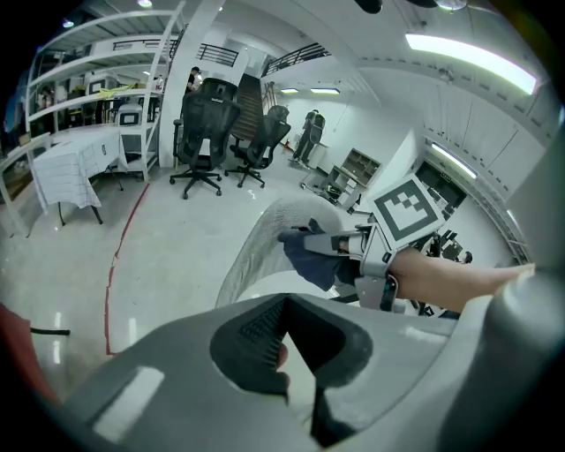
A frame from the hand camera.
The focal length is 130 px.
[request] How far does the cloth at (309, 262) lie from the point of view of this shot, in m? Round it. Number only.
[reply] 0.22
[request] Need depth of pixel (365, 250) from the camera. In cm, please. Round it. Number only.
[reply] 14
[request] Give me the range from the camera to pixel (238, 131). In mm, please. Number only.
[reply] 3331
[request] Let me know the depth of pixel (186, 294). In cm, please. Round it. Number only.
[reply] 66
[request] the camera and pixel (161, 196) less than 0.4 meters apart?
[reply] No.
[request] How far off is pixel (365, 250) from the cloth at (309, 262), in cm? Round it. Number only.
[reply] 10
